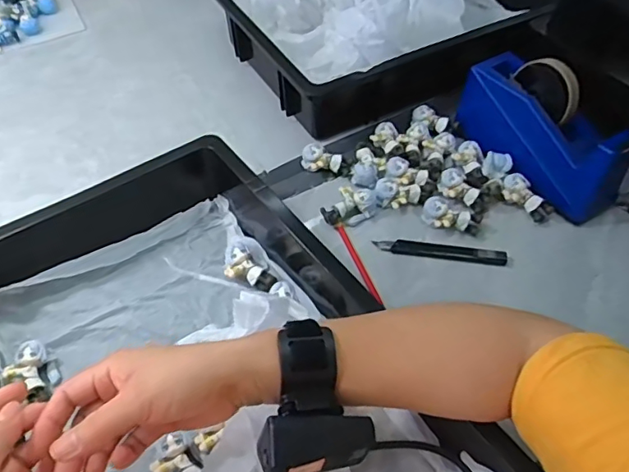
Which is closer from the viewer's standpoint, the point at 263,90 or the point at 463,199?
the point at 463,199

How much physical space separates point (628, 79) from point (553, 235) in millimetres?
181

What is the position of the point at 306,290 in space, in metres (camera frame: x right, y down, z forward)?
(-0.008, 0.053, 0.503)

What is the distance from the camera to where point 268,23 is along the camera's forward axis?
0.773 m

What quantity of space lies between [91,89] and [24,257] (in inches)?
13.16

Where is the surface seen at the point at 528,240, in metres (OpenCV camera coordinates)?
(0.221, 0.004, 0.552)

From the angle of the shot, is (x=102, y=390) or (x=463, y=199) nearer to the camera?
(x=102, y=390)

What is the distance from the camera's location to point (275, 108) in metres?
0.706

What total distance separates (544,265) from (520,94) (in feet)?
0.587

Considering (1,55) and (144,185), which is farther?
(1,55)

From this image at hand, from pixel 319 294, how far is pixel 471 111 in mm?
291

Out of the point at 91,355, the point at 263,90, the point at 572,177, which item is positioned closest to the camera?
the point at 91,355

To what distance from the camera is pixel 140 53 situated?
2.577 feet

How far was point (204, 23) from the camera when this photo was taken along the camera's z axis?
815 mm

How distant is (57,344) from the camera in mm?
480

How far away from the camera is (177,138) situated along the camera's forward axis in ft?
2.214

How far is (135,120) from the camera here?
70.1cm

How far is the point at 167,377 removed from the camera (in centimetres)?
30.4

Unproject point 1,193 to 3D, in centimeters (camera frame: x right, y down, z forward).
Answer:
(-37.5, -5.1, 61.7)

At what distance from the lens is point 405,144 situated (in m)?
0.631

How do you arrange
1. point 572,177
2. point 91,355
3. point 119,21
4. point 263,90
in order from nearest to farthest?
point 91,355 < point 572,177 < point 263,90 < point 119,21

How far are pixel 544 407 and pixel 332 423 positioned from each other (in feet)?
0.407

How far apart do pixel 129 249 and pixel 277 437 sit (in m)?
0.321
